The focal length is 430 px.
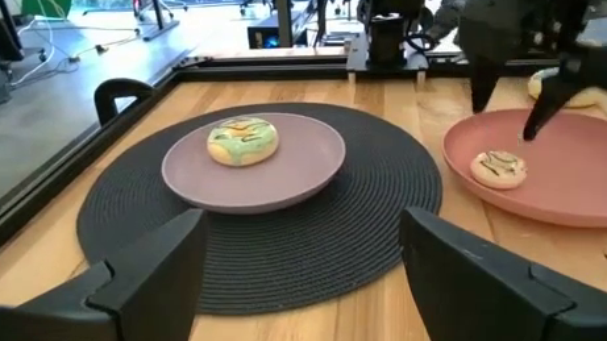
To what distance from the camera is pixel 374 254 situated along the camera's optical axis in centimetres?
36.6

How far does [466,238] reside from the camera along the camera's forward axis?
3.49 inches

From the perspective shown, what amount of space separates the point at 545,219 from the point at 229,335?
26.9 cm

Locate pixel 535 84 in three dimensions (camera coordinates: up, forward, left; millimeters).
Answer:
(117, 605, -315)

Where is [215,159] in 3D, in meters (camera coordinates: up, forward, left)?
(0.012, 0.476, 0.100)

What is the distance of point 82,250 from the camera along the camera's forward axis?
383 millimetres

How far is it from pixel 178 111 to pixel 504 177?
1.514 feet

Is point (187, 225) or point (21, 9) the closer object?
point (187, 225)

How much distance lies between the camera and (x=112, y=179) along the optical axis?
18.95 inches

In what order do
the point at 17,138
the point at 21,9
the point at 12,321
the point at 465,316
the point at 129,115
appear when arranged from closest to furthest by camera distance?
the point at 12,321 → the point at 465,316 → the point at 129,115 → the point at 17,138 → the point at 21,9

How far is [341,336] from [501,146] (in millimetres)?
294

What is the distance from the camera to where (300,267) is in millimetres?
355

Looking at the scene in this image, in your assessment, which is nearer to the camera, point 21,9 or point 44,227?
point 44,227

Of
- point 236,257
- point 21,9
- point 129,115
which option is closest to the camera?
point 236,257

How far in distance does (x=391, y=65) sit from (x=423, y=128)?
188mm

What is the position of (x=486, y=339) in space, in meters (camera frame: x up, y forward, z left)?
(-0.028, 0.075, -0.031)

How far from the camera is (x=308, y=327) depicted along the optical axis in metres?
0.310

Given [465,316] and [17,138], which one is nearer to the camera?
[465,316]

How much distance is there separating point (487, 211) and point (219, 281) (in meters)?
0.249

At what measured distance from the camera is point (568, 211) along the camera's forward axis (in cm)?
38.8

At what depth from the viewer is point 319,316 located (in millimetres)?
317

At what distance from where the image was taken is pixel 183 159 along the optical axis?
18.92 inches

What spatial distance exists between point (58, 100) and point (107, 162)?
344.2 cm
